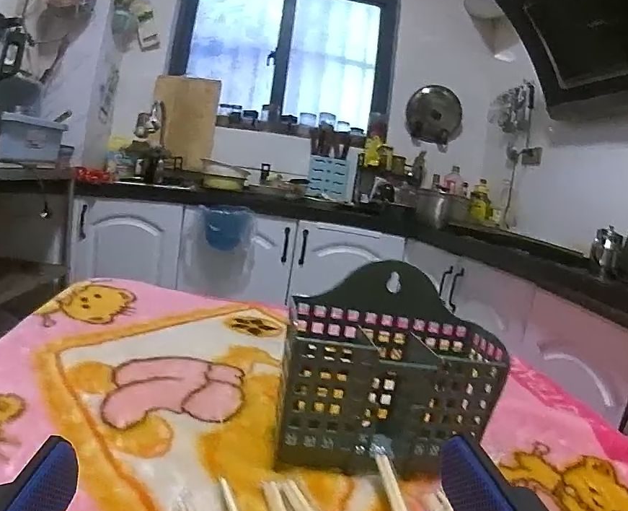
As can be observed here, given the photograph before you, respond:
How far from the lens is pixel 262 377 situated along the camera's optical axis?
480 mm

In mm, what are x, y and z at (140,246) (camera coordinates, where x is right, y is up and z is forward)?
(-633, 45, 1546)

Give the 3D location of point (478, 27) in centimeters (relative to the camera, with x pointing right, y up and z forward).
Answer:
(95.1, 130.1, 214.8)

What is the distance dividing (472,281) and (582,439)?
2.403 feet

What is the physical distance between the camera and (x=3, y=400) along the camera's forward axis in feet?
1.020

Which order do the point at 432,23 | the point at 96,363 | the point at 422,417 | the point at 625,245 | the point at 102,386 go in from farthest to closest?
the point at 432,23 > the point at 625,245 > the point at 96,363 > the point at 102,386 > the point at 422,417

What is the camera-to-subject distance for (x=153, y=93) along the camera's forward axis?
2.006 m

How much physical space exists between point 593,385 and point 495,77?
6.552 feet

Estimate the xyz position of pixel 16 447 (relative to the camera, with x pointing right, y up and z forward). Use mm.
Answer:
(-221, -138, 254)

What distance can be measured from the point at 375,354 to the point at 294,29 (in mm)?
2286

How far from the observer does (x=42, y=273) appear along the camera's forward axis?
4.357 ft

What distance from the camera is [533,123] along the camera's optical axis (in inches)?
70.83

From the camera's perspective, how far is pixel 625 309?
56.2 cm

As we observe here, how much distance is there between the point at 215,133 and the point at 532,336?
172.2 cm

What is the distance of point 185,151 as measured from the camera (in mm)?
2005

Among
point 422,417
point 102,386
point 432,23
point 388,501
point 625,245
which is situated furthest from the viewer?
point 432,23

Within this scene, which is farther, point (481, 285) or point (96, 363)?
point (481, 285)

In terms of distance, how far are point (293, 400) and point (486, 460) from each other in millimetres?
229

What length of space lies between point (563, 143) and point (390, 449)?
1697mm

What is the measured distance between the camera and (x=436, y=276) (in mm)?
1365

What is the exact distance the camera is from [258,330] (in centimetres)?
64.6

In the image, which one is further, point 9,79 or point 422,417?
point 9,79
